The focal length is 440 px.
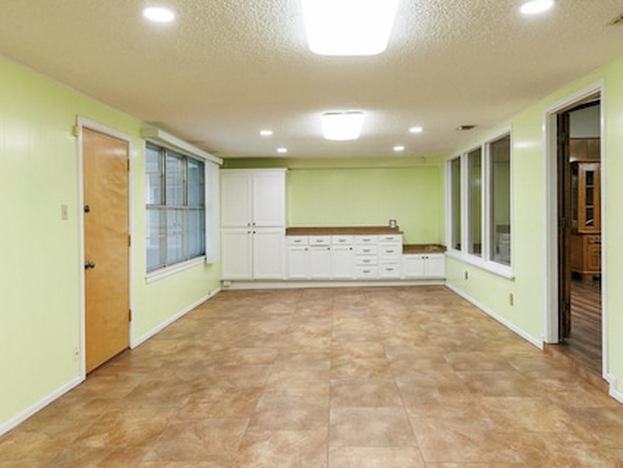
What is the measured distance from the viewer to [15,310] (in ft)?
9.42

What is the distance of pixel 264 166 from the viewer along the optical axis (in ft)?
24.4

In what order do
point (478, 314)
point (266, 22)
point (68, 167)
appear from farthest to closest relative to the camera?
point (478, 314) > point (68, 167) > point (266, 22)

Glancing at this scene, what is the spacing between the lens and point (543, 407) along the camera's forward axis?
2.60 metres

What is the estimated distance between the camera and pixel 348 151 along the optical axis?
6.71 m

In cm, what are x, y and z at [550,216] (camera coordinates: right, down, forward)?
(208, -15, 358)

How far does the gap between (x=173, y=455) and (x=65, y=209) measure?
6.43ft

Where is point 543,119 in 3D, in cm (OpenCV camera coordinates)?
(202, -100, 359)

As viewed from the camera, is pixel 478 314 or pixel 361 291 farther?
pixel 361 291

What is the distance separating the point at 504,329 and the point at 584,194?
372 cm

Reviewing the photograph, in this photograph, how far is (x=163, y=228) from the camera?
5.40 m

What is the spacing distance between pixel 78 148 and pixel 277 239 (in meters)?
3.94

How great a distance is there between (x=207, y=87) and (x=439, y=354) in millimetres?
2866

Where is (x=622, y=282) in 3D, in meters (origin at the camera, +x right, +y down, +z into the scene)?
(2.01, 0.31, 2.60)

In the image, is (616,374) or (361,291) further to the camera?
(361,291)

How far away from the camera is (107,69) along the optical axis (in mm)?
3004

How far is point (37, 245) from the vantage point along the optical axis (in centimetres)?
307

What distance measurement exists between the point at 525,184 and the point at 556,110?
83cm

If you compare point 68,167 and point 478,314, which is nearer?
point 68,167

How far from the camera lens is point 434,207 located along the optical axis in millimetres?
7558

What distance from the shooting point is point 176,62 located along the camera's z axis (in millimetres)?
2836

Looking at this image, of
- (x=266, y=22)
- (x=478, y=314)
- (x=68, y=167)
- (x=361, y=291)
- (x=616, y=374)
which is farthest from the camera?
(x=361, y=291)

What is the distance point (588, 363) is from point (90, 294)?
3.92 meters
